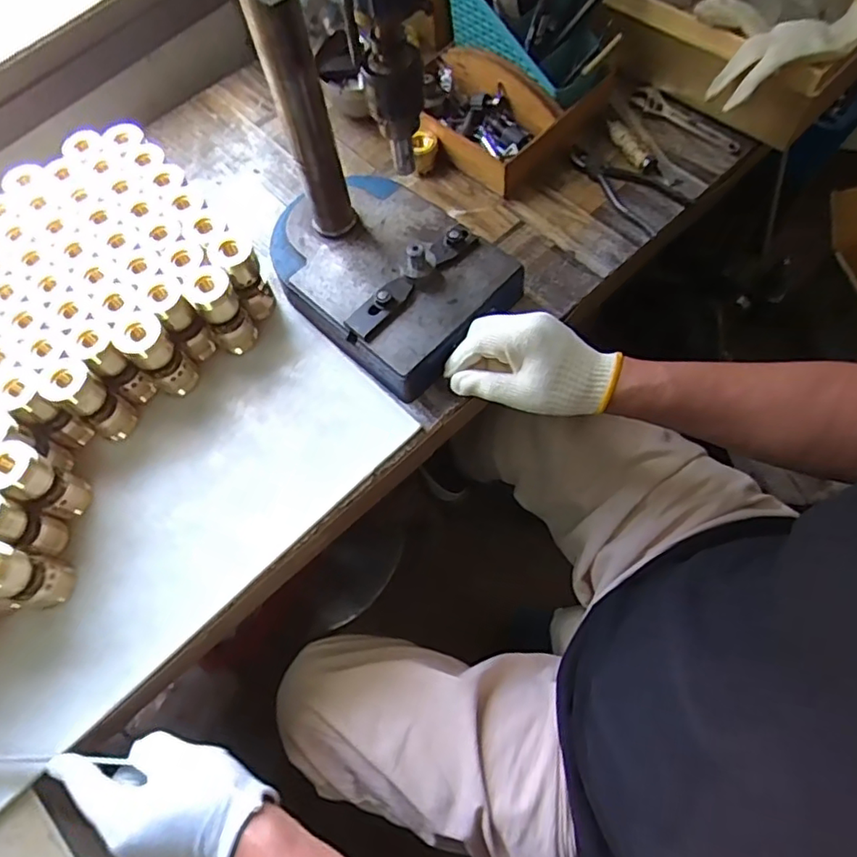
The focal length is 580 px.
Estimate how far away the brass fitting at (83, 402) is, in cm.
54.4
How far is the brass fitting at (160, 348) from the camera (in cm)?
55.8
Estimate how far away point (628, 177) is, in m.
0.65
